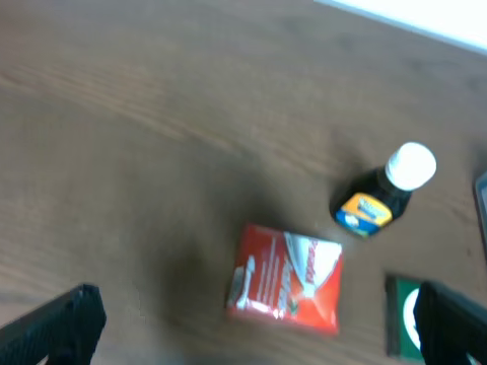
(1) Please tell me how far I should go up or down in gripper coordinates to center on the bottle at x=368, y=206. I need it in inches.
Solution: down: 2.7 in
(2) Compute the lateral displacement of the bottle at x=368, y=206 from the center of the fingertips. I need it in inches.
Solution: right: 4.0 in
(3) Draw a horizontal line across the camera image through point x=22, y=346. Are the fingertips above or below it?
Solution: above
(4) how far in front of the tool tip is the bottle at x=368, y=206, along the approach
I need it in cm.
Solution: 17.2 cm
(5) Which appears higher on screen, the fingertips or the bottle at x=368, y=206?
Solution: the bottle at x=368, y=206
